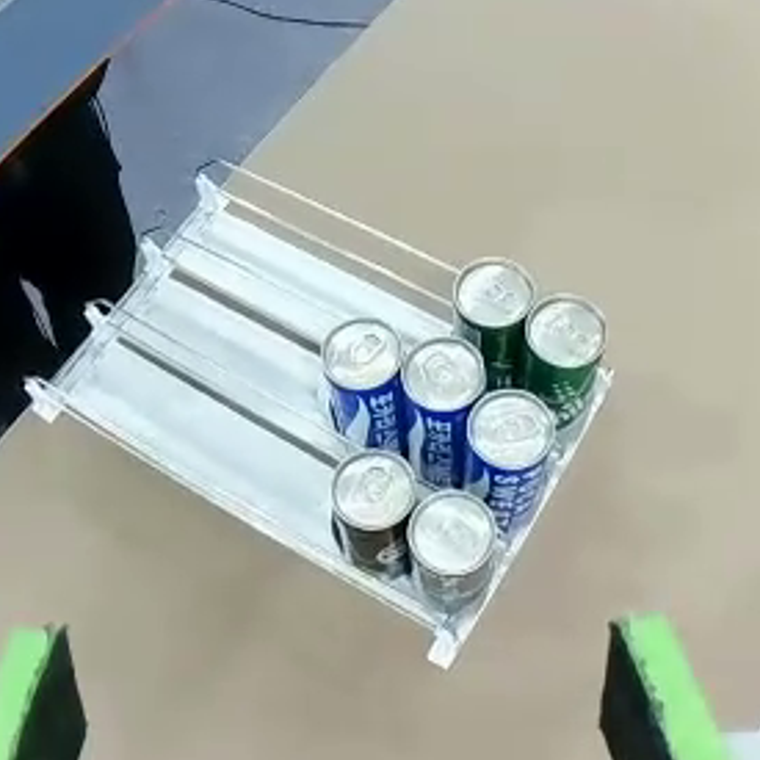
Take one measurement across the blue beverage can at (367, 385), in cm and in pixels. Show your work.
Real span ≈ 4.2 cm
Edge pixels: (331, 387), (400, 384)
Span in pixels = sqrt((400 - 331)^2 + (387 - 384)^2) = 69 px
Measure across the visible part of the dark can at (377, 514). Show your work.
Real span ≈ 4.7 cm
Edge pixels: (333, 514), (413, 514)
Span in pixels = 413 - 333 = 80 px
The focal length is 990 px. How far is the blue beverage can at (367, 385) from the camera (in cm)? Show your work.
Depth = focal length * real span / span in pixels = 990 * 4.2 / 69 = 60.3 cm
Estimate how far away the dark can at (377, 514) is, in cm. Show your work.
Depth = focal length * real span / span in pixels = 990 * 4.7 / 80 = 58.2 cm
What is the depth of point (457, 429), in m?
0.60
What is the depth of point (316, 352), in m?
0.77
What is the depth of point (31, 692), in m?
0.12
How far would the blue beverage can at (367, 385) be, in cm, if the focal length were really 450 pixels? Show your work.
Depth = focal length * real span / span in pixels = 450 * 4.2 / 69 = 27.4 cm
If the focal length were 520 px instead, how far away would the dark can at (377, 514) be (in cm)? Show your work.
Depth = focal length * real span / span in pixels = 520 * 4.7 / 80 = 30.6 cm
